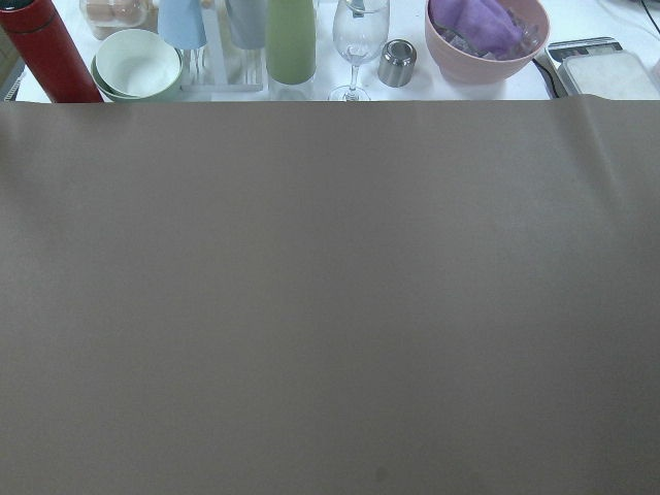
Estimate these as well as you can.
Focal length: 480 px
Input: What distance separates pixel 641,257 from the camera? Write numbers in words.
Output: fifty-eight centimetres
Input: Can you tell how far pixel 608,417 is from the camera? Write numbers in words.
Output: forty-nine centimetres
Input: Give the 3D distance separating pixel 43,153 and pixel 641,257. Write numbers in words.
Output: seventy-three centimetres
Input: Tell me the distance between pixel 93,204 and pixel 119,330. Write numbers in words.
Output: sixteen centimetres
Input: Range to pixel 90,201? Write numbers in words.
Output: fifty-six centimetres
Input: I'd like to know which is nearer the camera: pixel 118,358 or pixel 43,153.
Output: pixel 118,358
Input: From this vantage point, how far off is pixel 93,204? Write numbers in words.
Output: fifty-six centimetres
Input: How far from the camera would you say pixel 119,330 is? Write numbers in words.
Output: fifty centimetres
